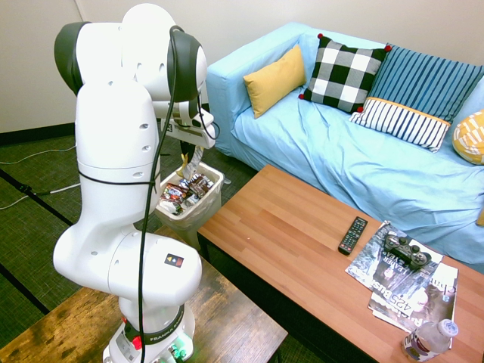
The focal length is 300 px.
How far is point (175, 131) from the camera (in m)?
1.013
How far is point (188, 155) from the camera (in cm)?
105.9
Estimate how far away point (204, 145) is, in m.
0.988
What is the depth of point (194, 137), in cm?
98.8
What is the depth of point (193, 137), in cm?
99.0
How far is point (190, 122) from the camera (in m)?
0.938
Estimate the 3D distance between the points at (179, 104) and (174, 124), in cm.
19.9
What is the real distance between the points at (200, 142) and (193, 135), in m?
0.030
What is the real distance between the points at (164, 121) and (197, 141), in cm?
13.4
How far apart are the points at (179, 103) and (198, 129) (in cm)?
15.0
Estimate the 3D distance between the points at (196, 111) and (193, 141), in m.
0.172
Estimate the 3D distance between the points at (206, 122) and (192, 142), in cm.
10.1
